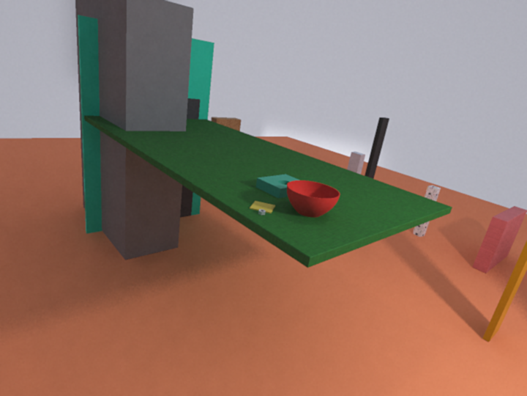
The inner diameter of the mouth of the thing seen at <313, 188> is 15.9 centimetres.
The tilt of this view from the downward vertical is 70 degrees.
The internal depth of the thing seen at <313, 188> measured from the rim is 7.4 centimetres.
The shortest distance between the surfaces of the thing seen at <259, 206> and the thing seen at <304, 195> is 4.9 centimetres.
